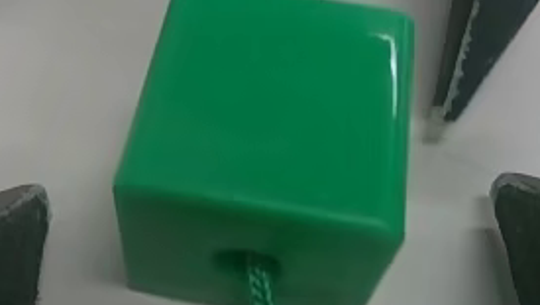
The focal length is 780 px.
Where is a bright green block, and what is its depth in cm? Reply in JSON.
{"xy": [266, 148], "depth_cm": 8.2}
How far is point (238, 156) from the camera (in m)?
0.081
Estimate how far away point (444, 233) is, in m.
0.105
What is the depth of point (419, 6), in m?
0.125
